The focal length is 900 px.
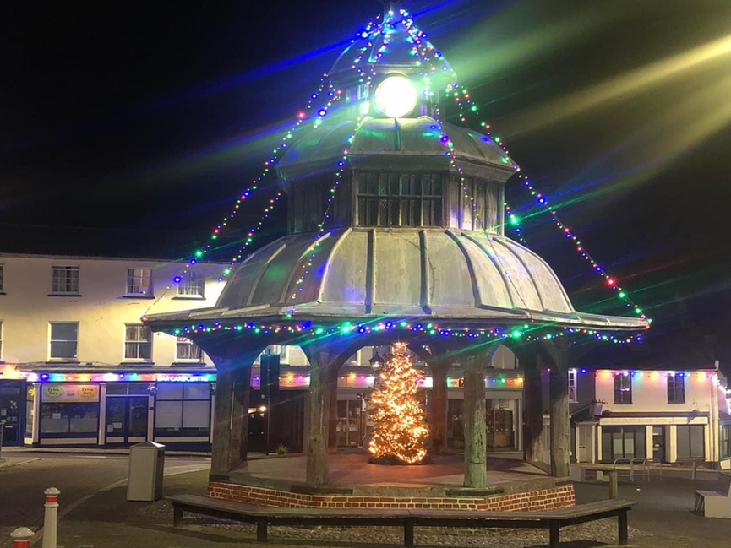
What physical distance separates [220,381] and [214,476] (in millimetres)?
1885

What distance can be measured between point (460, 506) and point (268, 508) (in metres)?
3.72

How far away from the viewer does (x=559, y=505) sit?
58.3 feet

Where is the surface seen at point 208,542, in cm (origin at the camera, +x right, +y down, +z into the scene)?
(-243, 415, 1387)

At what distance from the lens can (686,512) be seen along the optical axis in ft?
65.2

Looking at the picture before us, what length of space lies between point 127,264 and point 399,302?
2796 centimetres

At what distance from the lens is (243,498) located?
17.2m

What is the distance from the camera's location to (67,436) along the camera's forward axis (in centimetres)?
4108

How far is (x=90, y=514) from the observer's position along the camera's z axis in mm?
16843

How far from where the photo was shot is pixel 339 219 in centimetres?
1889

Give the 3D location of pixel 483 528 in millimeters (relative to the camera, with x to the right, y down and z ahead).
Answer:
(1970, 4235, 14968)

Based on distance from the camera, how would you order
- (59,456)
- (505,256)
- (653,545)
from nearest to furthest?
(653,545)
(505,256)
(59,456)

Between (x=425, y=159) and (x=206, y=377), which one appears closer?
(x=425, y=159)

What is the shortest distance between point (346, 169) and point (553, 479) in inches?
296

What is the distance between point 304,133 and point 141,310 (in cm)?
2303

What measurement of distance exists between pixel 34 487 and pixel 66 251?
22.0 m

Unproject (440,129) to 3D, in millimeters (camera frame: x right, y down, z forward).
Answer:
(1586, -3048, 18958)

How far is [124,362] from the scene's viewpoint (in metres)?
41.3

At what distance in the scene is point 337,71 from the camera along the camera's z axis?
67.9 feet

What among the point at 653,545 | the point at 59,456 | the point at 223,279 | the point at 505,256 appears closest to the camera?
the point at 653,545

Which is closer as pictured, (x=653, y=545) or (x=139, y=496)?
(x=653, y=545)

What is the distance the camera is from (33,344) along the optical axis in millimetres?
40888
